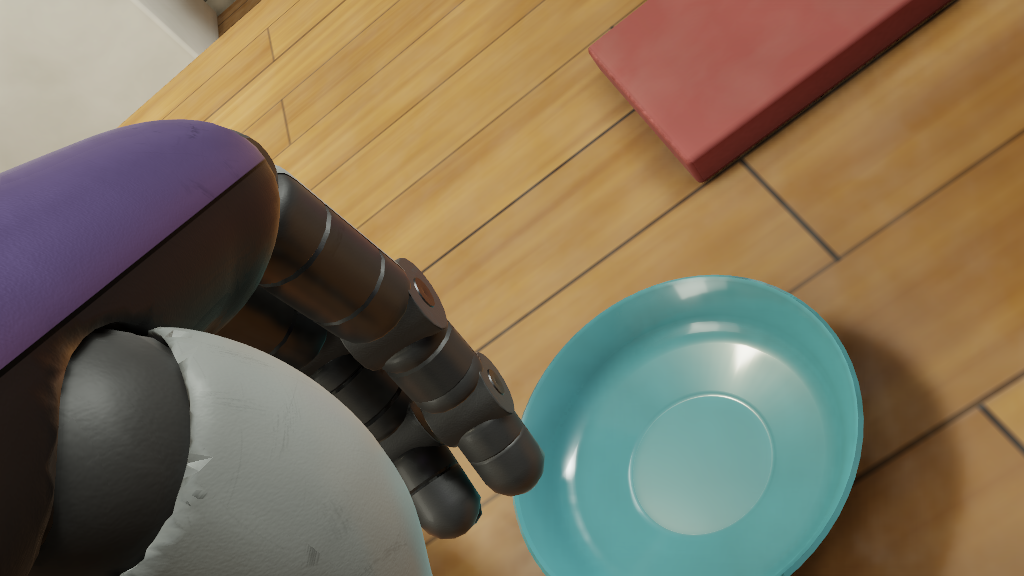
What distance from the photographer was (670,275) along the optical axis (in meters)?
0.52

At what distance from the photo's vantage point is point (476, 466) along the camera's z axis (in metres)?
0.30

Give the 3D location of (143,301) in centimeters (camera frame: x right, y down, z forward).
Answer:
(-5.9, 0.2, 13.6)

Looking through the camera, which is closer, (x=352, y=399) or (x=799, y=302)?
(x=352, y=399)

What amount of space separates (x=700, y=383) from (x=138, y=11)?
126.27 inches

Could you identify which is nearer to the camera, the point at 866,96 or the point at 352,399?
the point at 352,399

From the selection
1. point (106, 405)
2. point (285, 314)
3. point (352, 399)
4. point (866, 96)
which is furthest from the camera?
point (866, 96)

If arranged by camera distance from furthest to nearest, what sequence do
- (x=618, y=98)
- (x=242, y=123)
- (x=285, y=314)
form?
1. (x=242, y=123)
2. (x=618, y=98)
3. (x=285, y=314)

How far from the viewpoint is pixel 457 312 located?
61.4 centimetres

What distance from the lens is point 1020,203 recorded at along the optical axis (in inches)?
16.51

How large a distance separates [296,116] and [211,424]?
2.894 ft

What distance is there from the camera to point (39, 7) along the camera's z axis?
2.99 m

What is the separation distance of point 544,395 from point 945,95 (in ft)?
0.93

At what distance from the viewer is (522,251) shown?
2.002 ft

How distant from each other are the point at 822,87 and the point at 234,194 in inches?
17.37

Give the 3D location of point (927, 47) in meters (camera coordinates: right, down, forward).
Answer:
(0.249, -0.144, 0.506)

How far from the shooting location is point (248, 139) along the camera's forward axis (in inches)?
8.40

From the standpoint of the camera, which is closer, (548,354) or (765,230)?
(765,230)

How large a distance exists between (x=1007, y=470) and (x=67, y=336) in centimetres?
37.0

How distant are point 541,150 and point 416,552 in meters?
0.54

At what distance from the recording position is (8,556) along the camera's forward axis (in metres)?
0.10

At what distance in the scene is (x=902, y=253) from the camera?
1.445ft

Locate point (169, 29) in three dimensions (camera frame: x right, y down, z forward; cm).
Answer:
(-128.9, -97.3, 317.7)
